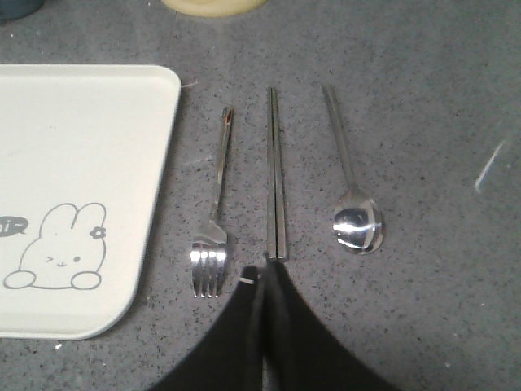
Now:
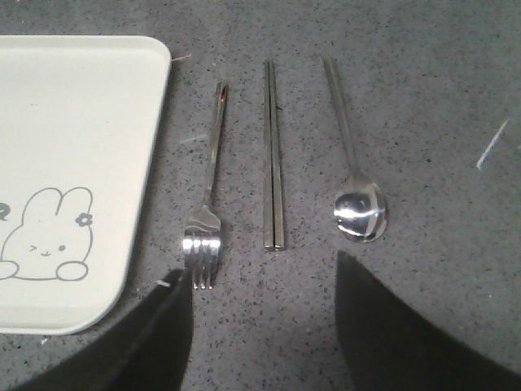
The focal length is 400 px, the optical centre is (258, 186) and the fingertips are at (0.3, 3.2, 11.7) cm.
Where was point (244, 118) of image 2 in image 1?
[249, 139]
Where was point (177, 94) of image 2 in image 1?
[186, 118]
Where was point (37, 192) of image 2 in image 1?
[54, 207]
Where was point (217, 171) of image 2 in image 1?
[223, 188]
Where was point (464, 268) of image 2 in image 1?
[457, 278]
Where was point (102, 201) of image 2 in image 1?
[115, 216]
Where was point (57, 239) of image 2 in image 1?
[72, 250]
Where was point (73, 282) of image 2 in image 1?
[87, 290]
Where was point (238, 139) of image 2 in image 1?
[242, 159]
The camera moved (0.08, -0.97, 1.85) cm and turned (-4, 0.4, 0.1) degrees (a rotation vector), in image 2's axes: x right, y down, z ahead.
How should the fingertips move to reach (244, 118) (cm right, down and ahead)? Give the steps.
Same point in image 1: (249, 139)
Lens distortion: small
Without the rotation = (249, 139) rotated by (4, -0.4, -0.1) degrees = (246, 110)
Parallax in y = 110 - 118 = -8 px, too small to triangulate
Depth by eye ≈ 33.5 cm
Right of the camera = (x - centre x) × depth / focal length = (244 - 258) × 33.5 / 400 = -1.2 cm
Down from the camera = (y - centre y) × depth / focal length = (118 - 186) × 33.5 / 400 = -5.7 cm
From the fingertips = (right, down, depth) - fingertips = (-1.2, -5.7, 33.5) - (0.3, 3.2, 11.7) = (-1.5, -8.9, 21.8) cm
Would closing now pinch that exact spot? no
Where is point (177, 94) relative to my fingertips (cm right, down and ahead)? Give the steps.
Same point in image 1: (186, 118)
Lens distortion: small
Without the rotation = (186, 118) rotated by (4, -0.4, -0.1) degrees = (182, 89)
Parallax in x = 182 - 177 = 5 px, too small to triangulate
Depth by eye ≈ 35.1 cm
Right of the camera = (x - centre x) × depth / focal length = (177 - 258) × 35.1 / 400 = -7.1 cm
Down from the camera = (y - centre y) × depth / focal length = (94 - 186) × 35.1 / 400 = -8.1 cm
From the fingertips = (right, down, depth) - fingertips = (-7.1, -8.1, 35.1) - (0.3, 3.2, 11.7) = (-7.4, -11.3, 23.4) cm
Would closing now pinch that exact spot? no
